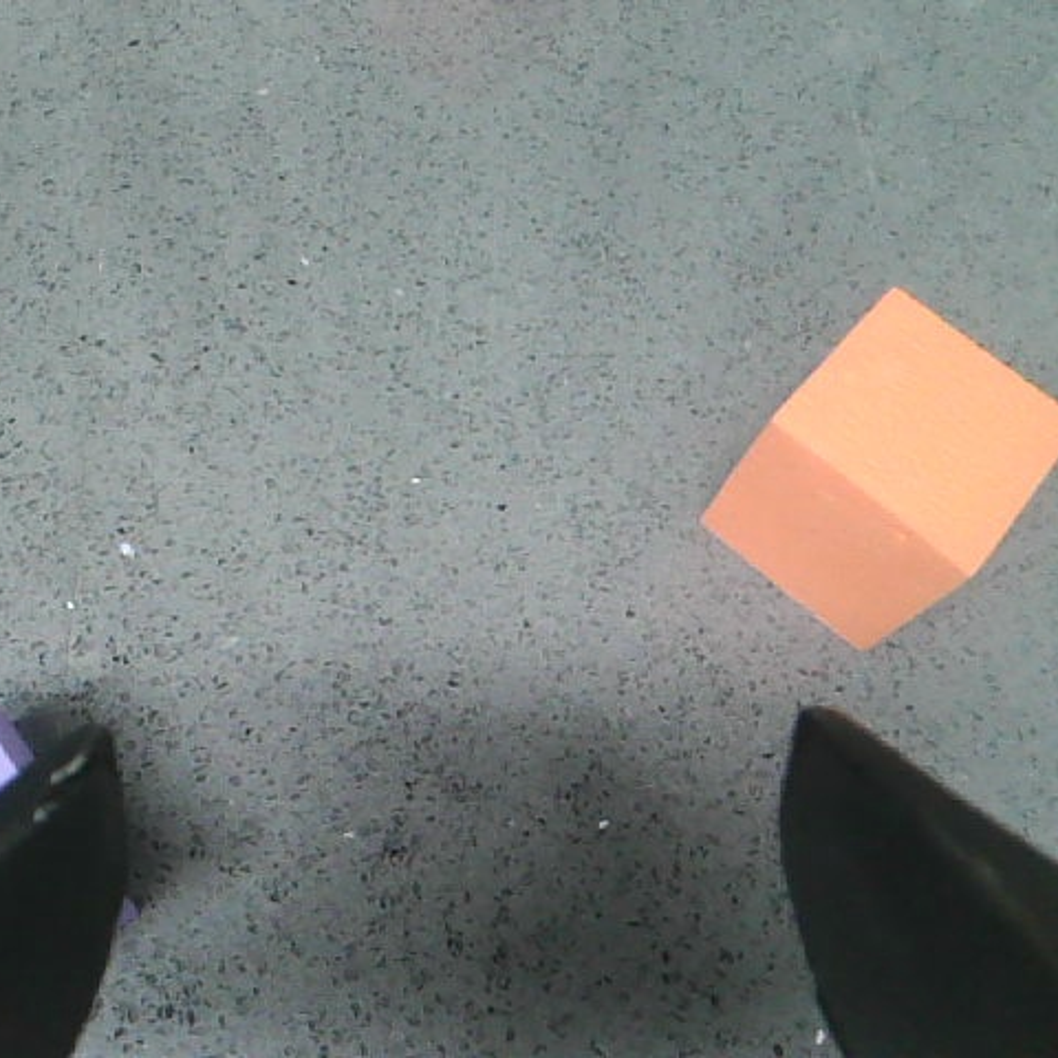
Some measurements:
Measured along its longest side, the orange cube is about eight centimetres.
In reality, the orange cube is six centimetres wide.
